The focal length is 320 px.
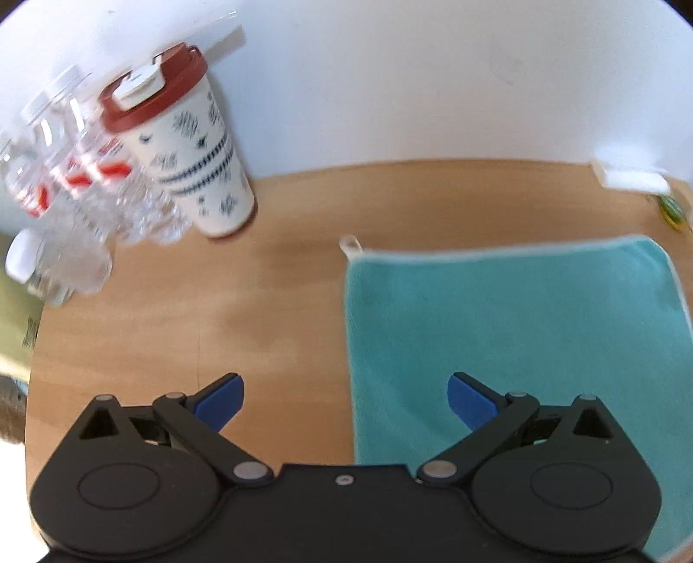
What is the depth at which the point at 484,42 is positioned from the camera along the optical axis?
7.26 inches

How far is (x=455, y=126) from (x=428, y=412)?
0.258 metres

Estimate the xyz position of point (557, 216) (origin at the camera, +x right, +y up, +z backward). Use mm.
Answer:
(208, 75, -263)

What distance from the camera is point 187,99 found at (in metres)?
0.174

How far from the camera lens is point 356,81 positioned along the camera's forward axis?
23.2 centimetres

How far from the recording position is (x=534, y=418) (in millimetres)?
78

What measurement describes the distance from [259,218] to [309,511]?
29.2 centimetres

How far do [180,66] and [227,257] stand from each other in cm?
18.1

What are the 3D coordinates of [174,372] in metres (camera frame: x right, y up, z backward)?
(-0.153, -0.071, -0.248)

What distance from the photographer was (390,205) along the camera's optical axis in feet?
0.952

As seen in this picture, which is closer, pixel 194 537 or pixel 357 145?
pixel 194 537

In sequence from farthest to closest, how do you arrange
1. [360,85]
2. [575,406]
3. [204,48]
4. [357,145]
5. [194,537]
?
[357,145], [360,85], [204,48], [575,406], [194,537]

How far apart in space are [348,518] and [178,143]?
0.798 feet

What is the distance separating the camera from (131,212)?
0.264m

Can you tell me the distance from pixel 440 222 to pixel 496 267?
0.225ft

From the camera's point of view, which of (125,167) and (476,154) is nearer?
(125,167)

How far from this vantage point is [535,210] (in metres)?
0.268

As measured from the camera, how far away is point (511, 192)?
11.03 inches

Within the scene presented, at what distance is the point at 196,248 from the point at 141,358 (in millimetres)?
124

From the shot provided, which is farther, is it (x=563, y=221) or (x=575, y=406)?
(x=563, y=221)

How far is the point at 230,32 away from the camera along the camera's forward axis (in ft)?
0.574

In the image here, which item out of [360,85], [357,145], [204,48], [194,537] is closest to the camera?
[194,537]

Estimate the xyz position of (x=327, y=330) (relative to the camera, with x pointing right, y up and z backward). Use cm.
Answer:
(-1.6, -3.0, -24.9)
